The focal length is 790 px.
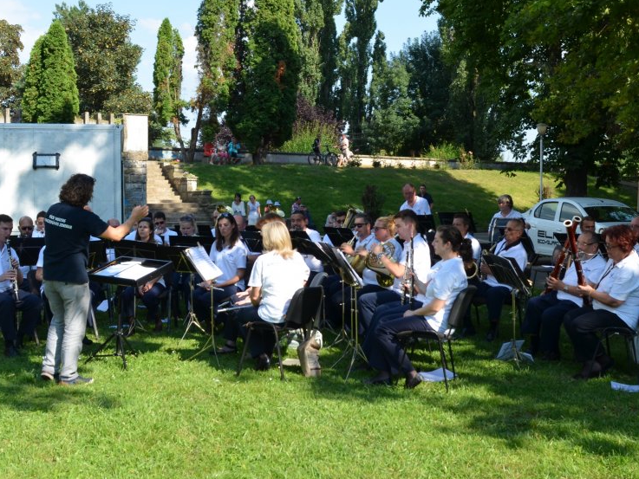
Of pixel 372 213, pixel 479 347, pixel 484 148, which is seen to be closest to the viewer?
pixel 479 347

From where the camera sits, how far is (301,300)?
7278mm

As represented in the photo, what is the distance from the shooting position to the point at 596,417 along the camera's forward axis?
5906 millimetres

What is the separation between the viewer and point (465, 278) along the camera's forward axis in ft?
23.4

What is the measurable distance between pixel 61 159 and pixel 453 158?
25534 millimetres

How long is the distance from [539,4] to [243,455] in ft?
33.1

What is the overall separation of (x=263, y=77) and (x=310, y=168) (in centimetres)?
703

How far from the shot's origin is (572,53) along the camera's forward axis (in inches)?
574

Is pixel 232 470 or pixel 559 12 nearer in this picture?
pixel 232 470

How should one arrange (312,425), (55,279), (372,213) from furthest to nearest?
(372,213), (55,279), (312,425)

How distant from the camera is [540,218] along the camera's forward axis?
1913 centimetres

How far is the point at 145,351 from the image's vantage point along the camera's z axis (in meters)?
8.90

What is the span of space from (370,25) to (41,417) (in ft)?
158

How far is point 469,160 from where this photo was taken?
132ft

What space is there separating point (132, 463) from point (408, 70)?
170 ft

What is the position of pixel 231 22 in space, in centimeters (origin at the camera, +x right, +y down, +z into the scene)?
(-483, -1188, 4309)

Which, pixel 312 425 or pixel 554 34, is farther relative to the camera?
pixel 554 34

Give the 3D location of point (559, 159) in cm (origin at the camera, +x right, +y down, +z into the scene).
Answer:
(770, -255, 2487)

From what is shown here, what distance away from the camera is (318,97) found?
5054 cm

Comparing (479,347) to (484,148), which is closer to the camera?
(479,347)

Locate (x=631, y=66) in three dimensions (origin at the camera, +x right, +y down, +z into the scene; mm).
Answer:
(4422, -2454, 10875)

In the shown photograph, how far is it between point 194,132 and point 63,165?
24425mm

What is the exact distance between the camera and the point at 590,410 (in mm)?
6104
